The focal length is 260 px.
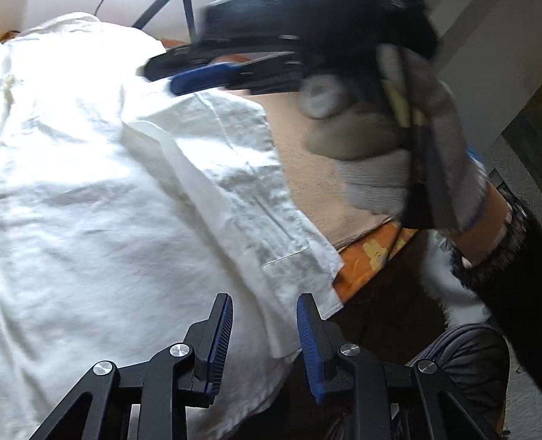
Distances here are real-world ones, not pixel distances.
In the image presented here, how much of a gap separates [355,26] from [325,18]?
16mm

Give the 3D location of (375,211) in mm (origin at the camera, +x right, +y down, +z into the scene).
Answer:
(65, -6, 152)

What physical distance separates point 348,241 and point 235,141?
16.4 cm

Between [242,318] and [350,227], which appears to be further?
[350,227]

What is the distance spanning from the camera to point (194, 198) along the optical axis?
19.1 cm

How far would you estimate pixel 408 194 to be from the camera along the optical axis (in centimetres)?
13.5

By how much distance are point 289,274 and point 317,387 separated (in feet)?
0.434

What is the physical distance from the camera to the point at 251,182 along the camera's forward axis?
0.226 m

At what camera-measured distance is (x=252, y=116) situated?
252 mm

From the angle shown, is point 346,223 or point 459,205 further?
point 346,223

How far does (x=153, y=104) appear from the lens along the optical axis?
24.0cm

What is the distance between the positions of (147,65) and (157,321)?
0.532 feet

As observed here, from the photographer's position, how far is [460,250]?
0.588 feet

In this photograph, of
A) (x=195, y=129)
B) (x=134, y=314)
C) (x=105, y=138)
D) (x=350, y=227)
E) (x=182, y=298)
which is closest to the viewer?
(x=134, y=314)

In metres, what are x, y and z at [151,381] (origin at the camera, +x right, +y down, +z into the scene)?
(-0.036, 0.048, 0.061)

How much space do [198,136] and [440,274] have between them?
655mm

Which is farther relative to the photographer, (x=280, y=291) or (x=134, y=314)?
(x=280, y=291)

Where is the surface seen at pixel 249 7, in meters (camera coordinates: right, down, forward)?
(-0.010, -0.102, 0.093)

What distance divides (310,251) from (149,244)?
0.137 meters

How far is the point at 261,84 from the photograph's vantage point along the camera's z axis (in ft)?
0.619

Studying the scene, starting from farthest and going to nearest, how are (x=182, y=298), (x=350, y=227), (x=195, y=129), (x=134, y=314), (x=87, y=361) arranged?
(x=350, y=227)
(x=195, y=129)
(x=182, y=298)
(x=134, y=314)
(x=87, y=361)

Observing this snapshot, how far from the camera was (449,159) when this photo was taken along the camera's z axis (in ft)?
0.444

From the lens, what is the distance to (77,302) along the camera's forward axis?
108 millimetres
